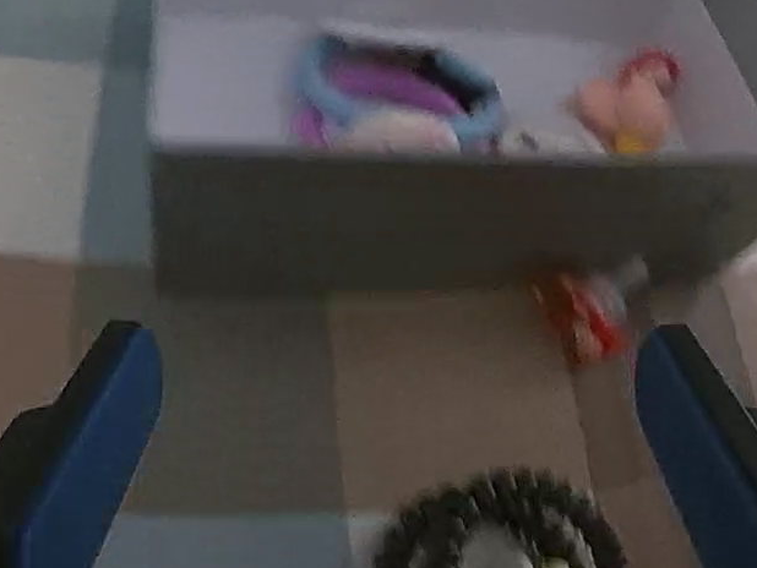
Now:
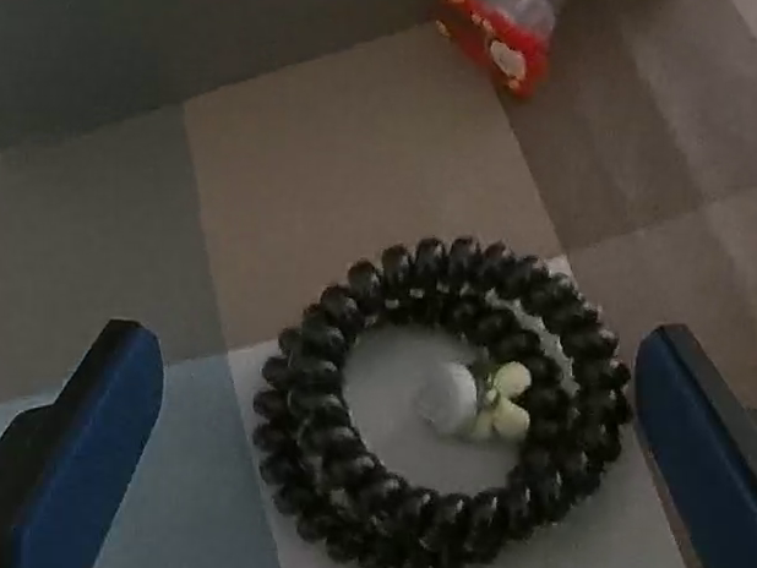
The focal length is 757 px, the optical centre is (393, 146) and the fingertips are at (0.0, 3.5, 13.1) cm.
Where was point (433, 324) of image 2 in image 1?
[503, 522]
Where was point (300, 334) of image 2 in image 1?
[418, 516]
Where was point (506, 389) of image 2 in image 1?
out of view
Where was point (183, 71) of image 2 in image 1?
[332, 279]
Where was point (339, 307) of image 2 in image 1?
[463, 506]
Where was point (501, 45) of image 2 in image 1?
[585, 328]
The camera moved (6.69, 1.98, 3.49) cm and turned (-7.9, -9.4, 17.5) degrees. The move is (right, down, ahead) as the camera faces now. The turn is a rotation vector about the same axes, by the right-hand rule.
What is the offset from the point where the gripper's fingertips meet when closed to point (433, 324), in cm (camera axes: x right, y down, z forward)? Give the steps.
In image 1: (503, 522)
Lens distortion: too large to triangulate
Depth by eye ≈ 12.5 cm
Right of the camera = (x - centre x) × depth / focal length = (433 - 393) × 12.5 / 757 = 0.7 cm
Down from the camera = (y - centre y) × depth / focal length = (324 - 146) × 12.5 / 757 = 2.9 cm
Offset = (right, down, depth) - fingertips = (0.7, 2.9, 12.5) - (0.0, 3.5, 13.1) = (0.7, -0.6, -0.6) cm
Between the fingers? yes
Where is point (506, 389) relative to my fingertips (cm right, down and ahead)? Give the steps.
In image 1: out of view, so can't triangulate
Depth by eye ≈ 11.3 cm
Right of the camera ≈ 1.8 cm
Down from the camera ≈ 3.8 cm
Offset = (right, down, depth) - fingertips = (1.8, 3.8, 11.3) - (0.0, 3.5, 13.1) = (1.8, 0.3, -1.8) cm
Between the fingers? yes
